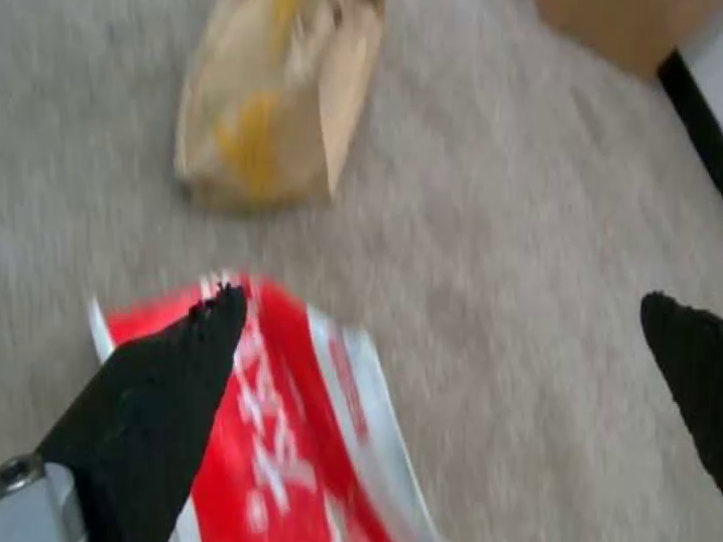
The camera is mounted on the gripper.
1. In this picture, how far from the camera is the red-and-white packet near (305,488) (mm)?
About 213 mm.
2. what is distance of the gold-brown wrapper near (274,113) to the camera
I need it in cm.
About 25.8 cm.
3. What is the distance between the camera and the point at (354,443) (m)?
About 0.223 m.
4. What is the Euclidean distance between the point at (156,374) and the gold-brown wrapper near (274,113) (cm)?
About 18.7 cm.
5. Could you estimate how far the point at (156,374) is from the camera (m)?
About 0.087 m.
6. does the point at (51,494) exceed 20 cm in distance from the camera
No.
